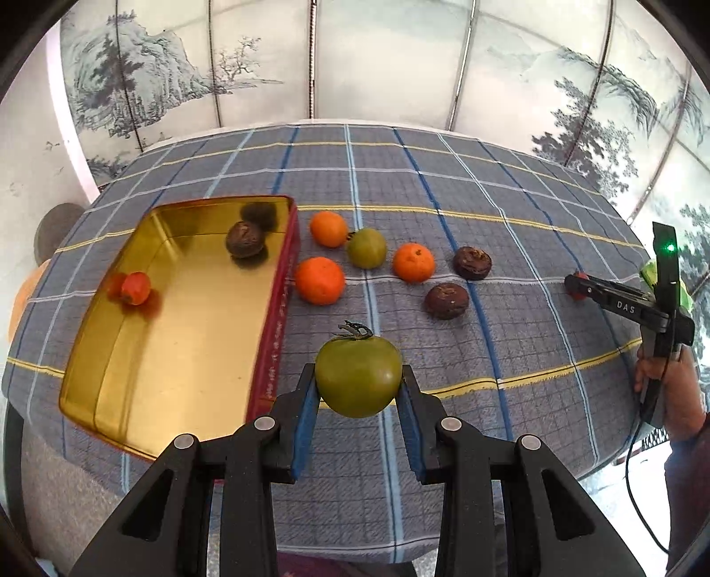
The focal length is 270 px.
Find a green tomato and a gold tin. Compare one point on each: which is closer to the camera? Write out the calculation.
Green tomato: pixel (358, 376), depth ≈ 9.7 cm
Gold tin: pixel (178, 355), depth ≈ 18.7 cm
Depths: 9.7 < 18.7
Answer: green tomato
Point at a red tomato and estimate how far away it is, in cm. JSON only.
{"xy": [136, 289], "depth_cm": 19.3}
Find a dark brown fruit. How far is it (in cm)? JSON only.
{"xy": [245, 240], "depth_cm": 23.6}
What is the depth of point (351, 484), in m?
0.146
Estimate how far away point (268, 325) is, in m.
0.162
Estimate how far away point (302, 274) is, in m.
0.207
